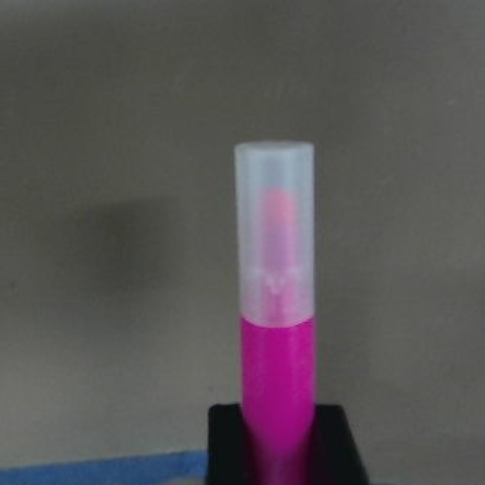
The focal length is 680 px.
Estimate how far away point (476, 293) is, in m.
0.183
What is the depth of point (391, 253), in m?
0.182
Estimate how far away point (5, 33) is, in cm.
17.6
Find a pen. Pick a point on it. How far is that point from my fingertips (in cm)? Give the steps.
Where the fingertips would meet: at (275, 447), depth ~ 16.0 cm
Pen: at (272, 169), depth ~ 13.6 cm
Forward = object depth - fingertip depth = 13.6 - 16.0 = -2.4 cm
Right of the fingertips ~ -0.2 cm
Down from the fingertips ~ -6.4 cm
Straight-line distance = sqrt(forward**2 + right**2 + down**2) = sqrt((-2.4)**2 + (-0.2)**2 + (-6.4)**2) = 6.8 cm
